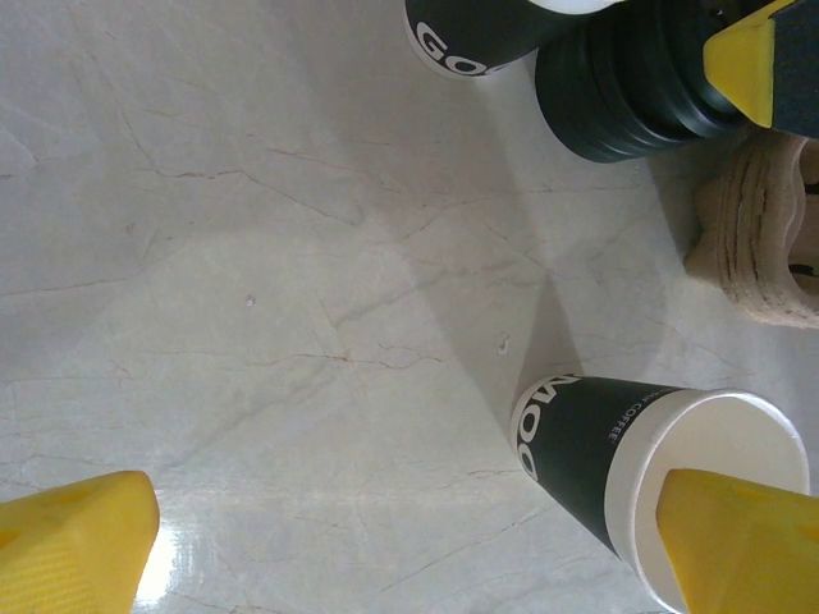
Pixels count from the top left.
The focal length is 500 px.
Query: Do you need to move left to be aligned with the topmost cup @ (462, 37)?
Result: nope
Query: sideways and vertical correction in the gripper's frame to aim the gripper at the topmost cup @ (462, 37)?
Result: To center the topmost cup @ (462, 37) on the tool axis, the gripper moves 26 millimeters right and 83 millimeters up.
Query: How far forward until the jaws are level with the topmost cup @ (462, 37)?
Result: To be level with the topmost cup @ (462, 37), the gripper must still advance 178 millimeters.
